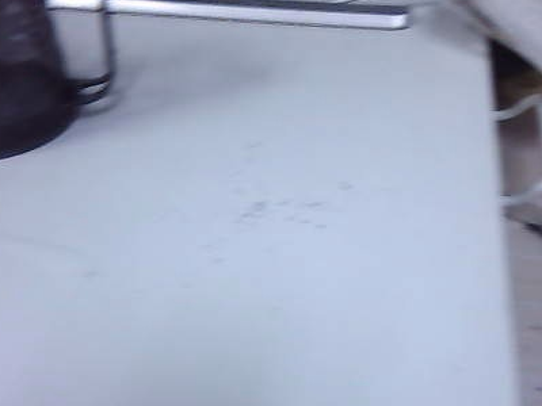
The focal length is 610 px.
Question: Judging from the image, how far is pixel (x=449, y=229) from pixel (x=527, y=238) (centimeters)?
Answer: 10.0 centimeters

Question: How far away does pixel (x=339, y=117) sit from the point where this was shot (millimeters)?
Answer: 304 millimeters

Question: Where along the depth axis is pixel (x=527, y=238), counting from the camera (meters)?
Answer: 0.307 meters

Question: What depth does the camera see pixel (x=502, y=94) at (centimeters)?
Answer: 37.8 centimeters

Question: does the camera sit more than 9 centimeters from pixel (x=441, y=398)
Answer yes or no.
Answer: yes

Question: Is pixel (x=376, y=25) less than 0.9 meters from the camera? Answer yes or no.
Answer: yes

